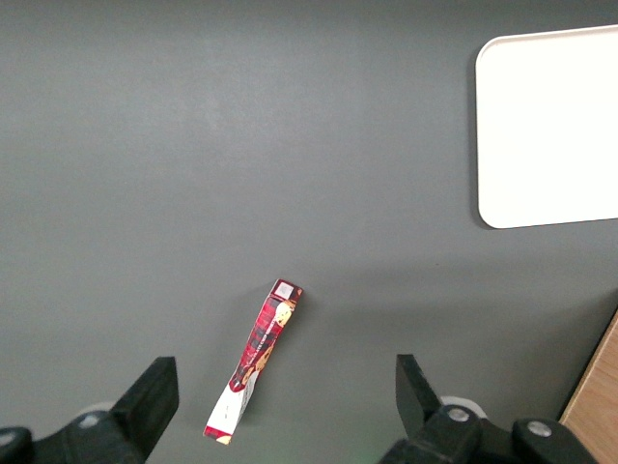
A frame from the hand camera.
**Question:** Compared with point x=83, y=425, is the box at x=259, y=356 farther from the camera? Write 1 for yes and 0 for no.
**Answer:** 1

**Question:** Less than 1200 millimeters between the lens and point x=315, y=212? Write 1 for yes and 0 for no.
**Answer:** 1

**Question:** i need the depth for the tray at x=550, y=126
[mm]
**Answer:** 544 millimeters

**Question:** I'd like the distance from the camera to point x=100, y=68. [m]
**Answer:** 0.531 meters

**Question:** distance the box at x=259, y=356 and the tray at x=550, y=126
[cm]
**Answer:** 53.9 centimeters

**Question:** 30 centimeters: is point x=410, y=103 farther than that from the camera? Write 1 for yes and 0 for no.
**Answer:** 1

